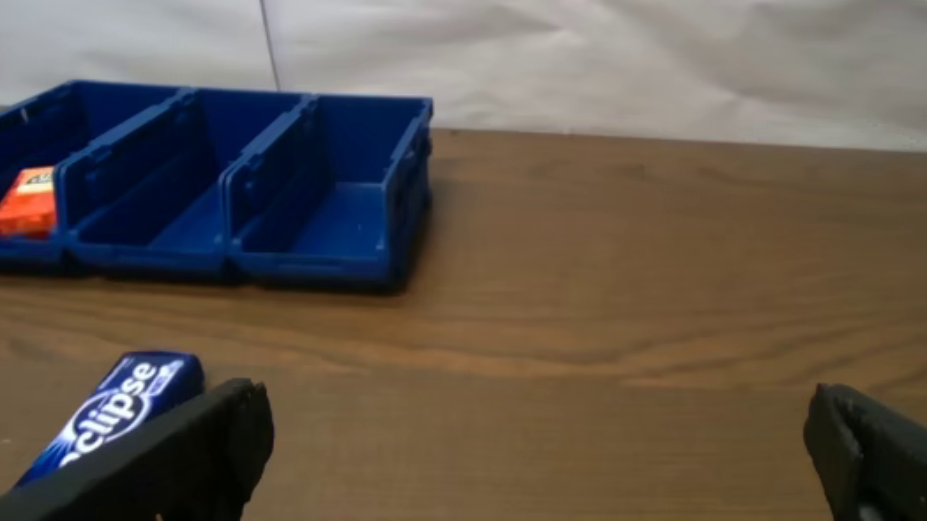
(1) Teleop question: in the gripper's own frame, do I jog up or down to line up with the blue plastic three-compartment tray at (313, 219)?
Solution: Down
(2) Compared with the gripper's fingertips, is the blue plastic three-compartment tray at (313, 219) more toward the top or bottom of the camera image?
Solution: Top
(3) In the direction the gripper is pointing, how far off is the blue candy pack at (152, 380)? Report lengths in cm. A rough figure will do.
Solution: 13 centimetres
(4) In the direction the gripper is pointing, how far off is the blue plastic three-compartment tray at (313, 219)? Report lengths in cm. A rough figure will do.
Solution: 31 centimetres
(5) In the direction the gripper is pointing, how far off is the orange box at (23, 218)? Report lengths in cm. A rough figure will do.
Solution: 24 centimetres
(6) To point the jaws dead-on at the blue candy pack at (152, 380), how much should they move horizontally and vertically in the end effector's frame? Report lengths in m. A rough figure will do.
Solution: Left: 0.19 metres, down: 0.13 metres
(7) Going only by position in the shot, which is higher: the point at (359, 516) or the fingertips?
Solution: The fingertips
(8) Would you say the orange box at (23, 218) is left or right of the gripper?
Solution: Left
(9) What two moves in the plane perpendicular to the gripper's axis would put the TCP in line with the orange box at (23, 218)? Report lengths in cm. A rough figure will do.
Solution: Left: 34 centimetres, down: 10 centimetres
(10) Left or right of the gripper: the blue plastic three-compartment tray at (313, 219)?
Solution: Left
